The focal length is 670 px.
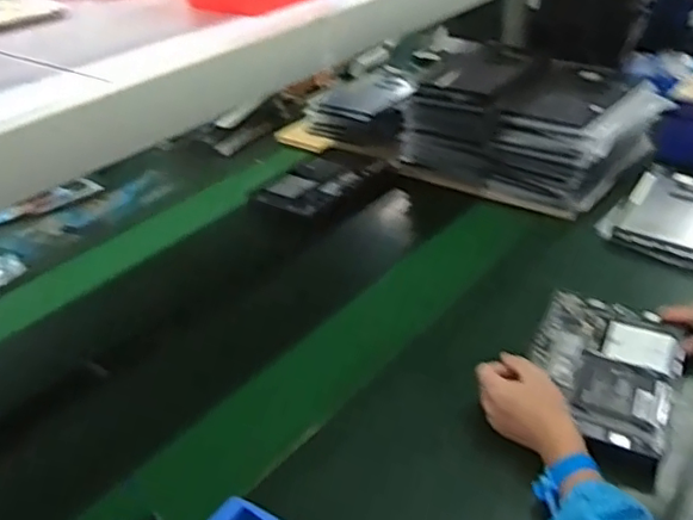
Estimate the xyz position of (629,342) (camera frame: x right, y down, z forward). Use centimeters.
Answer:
(36.7, 10.8, 87.4)

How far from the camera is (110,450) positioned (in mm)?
885

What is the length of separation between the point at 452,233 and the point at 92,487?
69.4 centimetres

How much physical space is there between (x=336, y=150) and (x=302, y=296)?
0.458 meters

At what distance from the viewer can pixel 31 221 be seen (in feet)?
4.459

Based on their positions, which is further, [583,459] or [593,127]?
[593,127]

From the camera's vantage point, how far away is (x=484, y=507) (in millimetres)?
913

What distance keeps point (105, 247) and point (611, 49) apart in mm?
1171

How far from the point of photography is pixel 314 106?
1565 mm

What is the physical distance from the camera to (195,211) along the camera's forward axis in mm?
1321

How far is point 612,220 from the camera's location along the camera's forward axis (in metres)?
1.128

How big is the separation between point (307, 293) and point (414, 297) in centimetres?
17.6

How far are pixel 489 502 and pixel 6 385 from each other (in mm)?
670

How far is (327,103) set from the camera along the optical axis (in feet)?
5.166

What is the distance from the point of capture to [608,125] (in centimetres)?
112.2

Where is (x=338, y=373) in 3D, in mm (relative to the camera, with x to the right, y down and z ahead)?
(-11, 154, 907)

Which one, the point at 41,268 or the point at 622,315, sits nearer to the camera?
the point at 622,315

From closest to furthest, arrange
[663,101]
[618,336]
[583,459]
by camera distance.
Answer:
1. [583,459]
2. [618,336]
3. [663,101]

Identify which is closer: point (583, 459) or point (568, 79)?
point (583, 459)

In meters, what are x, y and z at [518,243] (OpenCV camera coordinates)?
(0.280, -0.026, 1.095)

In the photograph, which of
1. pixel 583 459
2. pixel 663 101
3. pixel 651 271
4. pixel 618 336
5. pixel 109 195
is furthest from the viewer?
pixel 109 195

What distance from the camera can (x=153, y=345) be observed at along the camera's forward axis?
93.0cm

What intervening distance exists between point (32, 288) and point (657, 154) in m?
1.196
